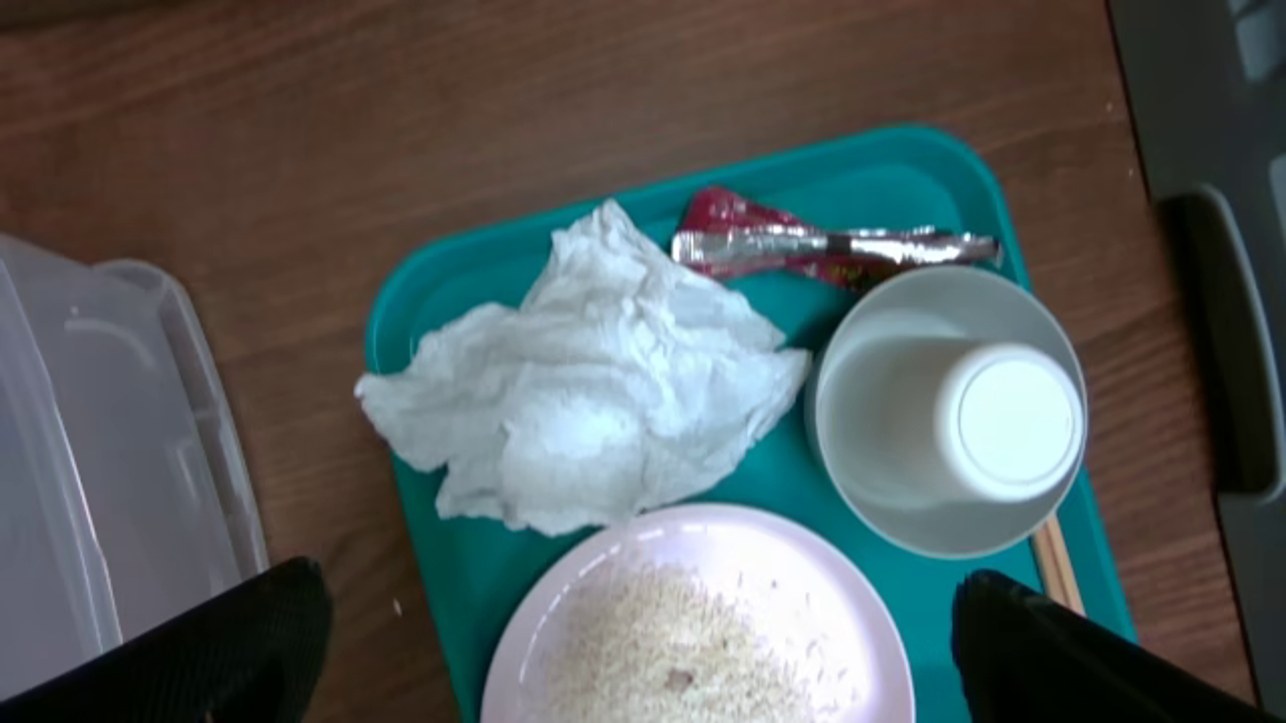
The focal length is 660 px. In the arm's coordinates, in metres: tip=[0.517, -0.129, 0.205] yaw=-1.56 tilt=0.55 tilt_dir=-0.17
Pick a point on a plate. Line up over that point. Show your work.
Plate: pixel (760, 563)
Going straight down, the gripper lands at: (594, 478)
Offset right in the image ≈ 0.075 m
Offset up in the image ≈ -0.039 m
Image right, in the arm's axes = (cos(yaw), sin(yaw)) = (cos(-1.56), sin(-1.56)) = (0.011, -1.000)
Image up, in the arm's axes = (-sin(yaw), cos(yaw)) = (1.000, 0.011)
Move = offset right × image right + offset up × image up = 0.075 × (0.011, -1.000) + (-0.039) × (1.000, 0.011) = (-0.038, -0.075) m
Target = tip + move = (0.517, -0.129) + (-0.038, -0.075) = (0.479, -0.204) m
Distance to move = √((-0.038)² + (-0.075)²) = 0.084 m
Lined up already (within 0.02 m)? 0.084 ≥ 0.02, so no
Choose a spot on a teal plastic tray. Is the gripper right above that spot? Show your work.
Teal plastic tray: pixel (899, 177)
Going straight down, the gripper lands at: (594, 478)
Offset right in the image ≈ 0.147 m
Offset up in the image ≈ 0.144 m
Image right, in the arm's axes = (cos(yaw), sin(yaw)) = (cos(-1.56), sin(-1.56)) = (0.011, -1.000)
Image up, in the arm's axes = (-sin(yaw), cos(yaw)) = (1.000, 0.011)
Move = offset right × image right + offset up × image up = 0.147 × (0.011, -1.000) + 0.144 × (1.000, 0.011) = (0.146, -0.145) m
Target = tip + move = (0.517, -0.129) + (0.146, -0.145) = (0.663, -0.274) m
Distance to move = √(0.146² + (-0.145)²) = 0.206 m
Lined up (within 0.02 m)? 0.206 ≥ 0.02, so no
